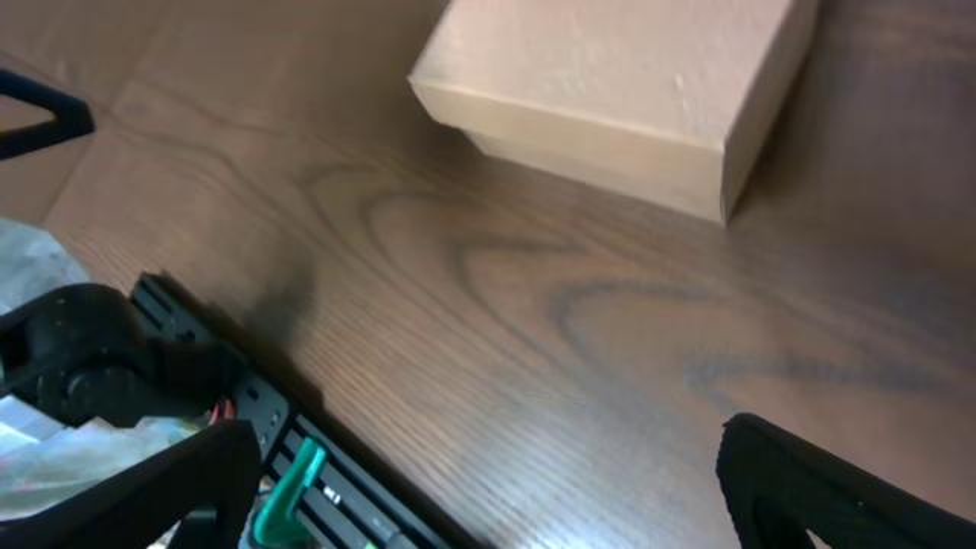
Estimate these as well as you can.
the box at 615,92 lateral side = Right
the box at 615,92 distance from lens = 245 millimeters
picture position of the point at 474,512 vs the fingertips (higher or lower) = Lower
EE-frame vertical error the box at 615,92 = 51 millimeters up
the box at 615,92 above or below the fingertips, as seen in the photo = Above
